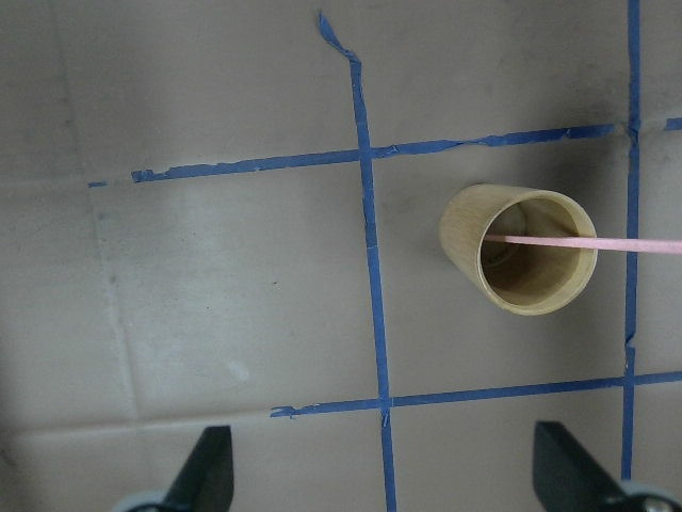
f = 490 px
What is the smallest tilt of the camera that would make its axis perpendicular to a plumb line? 78°
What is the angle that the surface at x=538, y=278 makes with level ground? 89°
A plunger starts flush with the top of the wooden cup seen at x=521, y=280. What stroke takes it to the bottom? 11.6 centimeters
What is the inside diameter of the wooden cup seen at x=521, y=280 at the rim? 7.5 centimeters
